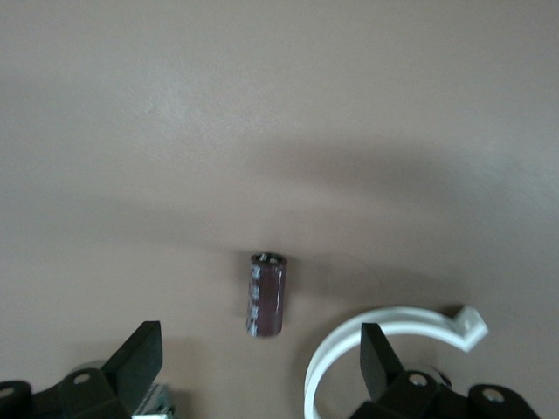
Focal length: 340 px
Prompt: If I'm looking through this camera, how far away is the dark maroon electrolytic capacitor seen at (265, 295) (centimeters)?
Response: 25.5 centimeters

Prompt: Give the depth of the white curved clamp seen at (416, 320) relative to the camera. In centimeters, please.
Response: 26.8 centimeters

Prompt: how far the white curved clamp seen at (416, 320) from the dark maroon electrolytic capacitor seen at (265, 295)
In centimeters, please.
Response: 12.2 centimeters

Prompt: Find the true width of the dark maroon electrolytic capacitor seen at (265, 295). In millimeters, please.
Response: 27 millimeters

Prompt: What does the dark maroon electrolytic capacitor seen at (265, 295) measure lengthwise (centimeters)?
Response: 6.5 centimeters

